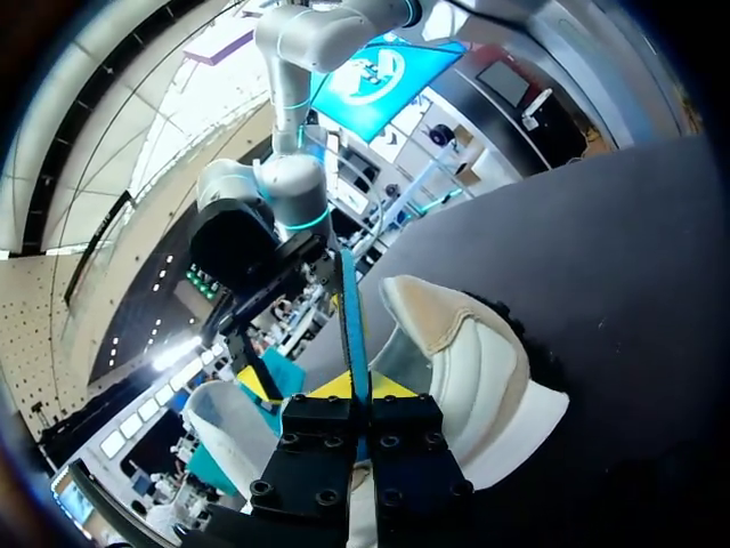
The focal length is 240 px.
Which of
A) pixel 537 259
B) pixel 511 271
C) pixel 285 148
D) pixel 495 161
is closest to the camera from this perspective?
pixel 537 259

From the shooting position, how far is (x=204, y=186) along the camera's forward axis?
27.2 cm

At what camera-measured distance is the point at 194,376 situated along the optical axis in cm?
506.4

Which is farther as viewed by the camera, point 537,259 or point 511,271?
point 511,271

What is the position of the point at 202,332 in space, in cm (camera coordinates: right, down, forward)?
(-465.1, 153.2, 577.3)

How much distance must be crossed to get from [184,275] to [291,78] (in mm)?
7024

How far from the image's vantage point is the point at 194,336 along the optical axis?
566.2 centimetres

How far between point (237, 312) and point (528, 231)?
0.327 meters

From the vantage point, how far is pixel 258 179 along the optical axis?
315mm

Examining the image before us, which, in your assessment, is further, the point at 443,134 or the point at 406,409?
the point at 443,134

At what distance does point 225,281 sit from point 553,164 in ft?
7.080

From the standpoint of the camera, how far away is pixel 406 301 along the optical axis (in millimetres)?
99

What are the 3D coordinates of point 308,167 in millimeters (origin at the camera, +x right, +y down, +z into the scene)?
(-80, -166, 322)

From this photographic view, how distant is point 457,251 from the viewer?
1.258 ft

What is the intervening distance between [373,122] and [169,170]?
5.385 m

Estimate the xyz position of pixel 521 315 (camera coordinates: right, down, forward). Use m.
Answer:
(0.135, 0.030, 0.172)

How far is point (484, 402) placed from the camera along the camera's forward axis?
0.084 m

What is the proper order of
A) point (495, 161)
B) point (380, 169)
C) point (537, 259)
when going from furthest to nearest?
point (380, 169) → point (495, 161) → point (537, 259)

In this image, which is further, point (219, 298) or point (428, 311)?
point (219, 298)

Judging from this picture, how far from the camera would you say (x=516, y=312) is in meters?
0.182

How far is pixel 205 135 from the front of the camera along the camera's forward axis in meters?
3.954

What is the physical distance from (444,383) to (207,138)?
20.787 feet

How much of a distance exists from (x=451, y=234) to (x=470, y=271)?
0.601 ft
